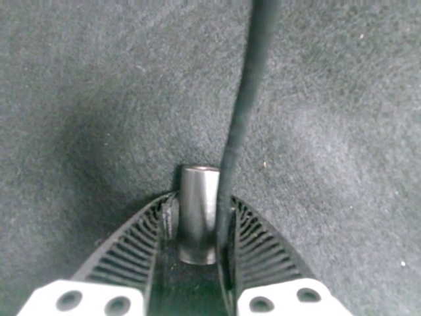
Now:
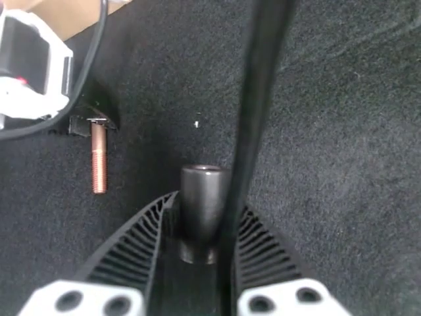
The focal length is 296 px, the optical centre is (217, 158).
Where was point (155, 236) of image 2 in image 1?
on the gripper
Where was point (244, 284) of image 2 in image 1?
on the gripper
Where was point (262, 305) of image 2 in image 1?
on the gripper
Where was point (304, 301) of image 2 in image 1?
on the gripper
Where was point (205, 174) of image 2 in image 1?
moved
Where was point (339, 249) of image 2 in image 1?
[176, 297]
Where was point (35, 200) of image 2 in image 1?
out of view
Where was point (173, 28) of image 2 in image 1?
out of view
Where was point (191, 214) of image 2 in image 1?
moved
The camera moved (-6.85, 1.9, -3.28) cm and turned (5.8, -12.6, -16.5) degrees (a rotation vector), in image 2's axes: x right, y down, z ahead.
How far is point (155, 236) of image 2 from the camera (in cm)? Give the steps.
Match in image 1: it moves with the camera, so can't triangulate
Estimated depth ≈ 9.8 cm
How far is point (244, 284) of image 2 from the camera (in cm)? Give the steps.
Match in image 1: it moves with the camera, so can't triangulate
Estimated depth ≈ 8.0 cm
